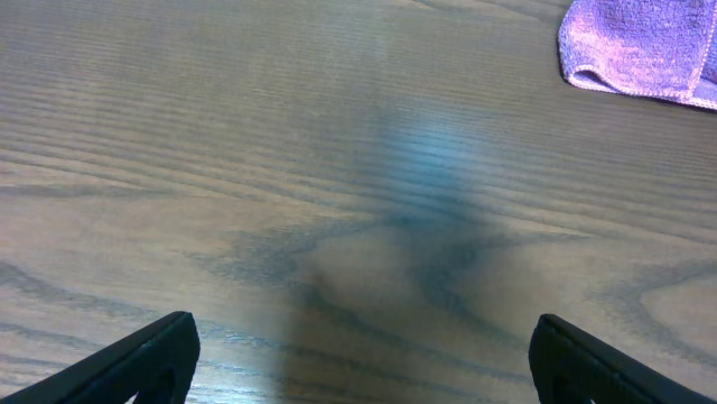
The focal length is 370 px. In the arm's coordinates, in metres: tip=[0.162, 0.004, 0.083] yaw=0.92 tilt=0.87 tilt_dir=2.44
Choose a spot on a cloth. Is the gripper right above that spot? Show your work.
Cloth: pixel (639, 48)
Spot straight below the gripper: (346, 347)
Error right in the image ~ 0.207 m
Error up in the image ~ 0.202 m
Image right, in the arm's axes = (cos(yaw), sin(yaw)) = (cos(0.92), sin(0.92)) = (0.606, 0.796)
Image up, in the arm's axes = (-sin(yaw), cos(yaw)) = (-0.796, 0.606)
Move = error right * image right + error up * image up = 0.207 * (0.606, 0.796) + 0.202 * (-0.796, 0.606) = (-0.035, 0.287) m
Target = tip + move = (0.162, 0.004) + (-0.035, 0.287) = (0.127, 0.291) m
Length of the move = sqrt((-0.035)**2 + 0.287**2) = 0.289 m
Lined up (within 0.02 m)? 0.289 >= 0.02, so no
